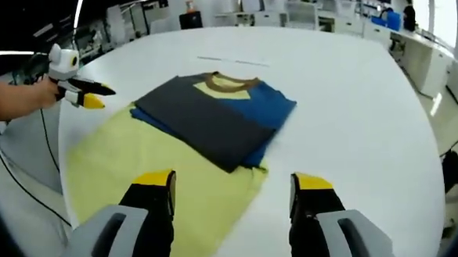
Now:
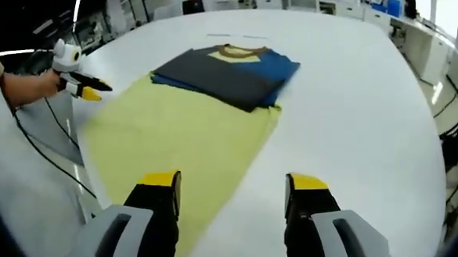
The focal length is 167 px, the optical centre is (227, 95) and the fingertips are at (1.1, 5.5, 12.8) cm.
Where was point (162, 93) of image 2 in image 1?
[139, 132]
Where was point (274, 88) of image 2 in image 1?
[261, 142]
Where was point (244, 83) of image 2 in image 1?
[228, 131]
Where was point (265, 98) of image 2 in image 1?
[249, 155]
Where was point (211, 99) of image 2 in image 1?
[190, 149]
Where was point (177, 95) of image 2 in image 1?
[154, 138]
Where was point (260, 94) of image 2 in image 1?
[244, 148]
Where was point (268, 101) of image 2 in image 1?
[252, 159]
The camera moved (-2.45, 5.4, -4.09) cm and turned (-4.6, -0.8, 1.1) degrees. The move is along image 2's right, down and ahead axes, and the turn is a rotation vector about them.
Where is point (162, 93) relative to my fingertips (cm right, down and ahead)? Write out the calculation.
In image 1: (139, 132)
Lens distortion: too large to triangulate
Estimated depth ≈ 32.1 cm
Right of the camera ≈ -13.2 cm
Down from the camera ≈ -0.4 cm
From the fingertips = (right, down, depth) − fingertips = (-13.2, -0.4, 32.1) − (1.1, 5.5, 12.8) = (-14.3, -5.9, 19.3) cm
Would the fingertips close on that exact spot? no
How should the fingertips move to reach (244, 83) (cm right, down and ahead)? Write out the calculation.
In image 1: (228, 131)
Lens distortion: small
Without the rotation = (228, 131) rotated by (4.6, 0.8, -1.1) degrees = (231, 117)
Shift in y = 117 − 83 = 34 px
Pixels from centre = 117 − 95 = 22 px
Depth = (focal length × move down − pixels from centre × move ahead) ÷ shift = (167 × 5.4 − 22 × (-4.09)) ÷ 34 = (901.8 − (-89.98)) ÷ 34 = 991.78 ÷ 34 = 29.2 cm
Right of the camera = (x − centre x) × depth ÷ focal length = (244 − 227) × 29.2 ÷ 167 = 3.0 cm
Down from the camera = (y − centre y) × depth ÷ focal length = (83 − 95) × 29.2 ÷ 167 = -2.1 cm
From the fingertips = (right, down, depth) − fingertips = (3.0, -2.1, 29.2) − (1.1, 5.5, 12.8) = (1.9, -7.6, 16.4) cm
Would the fingertips close on that exact spot? no
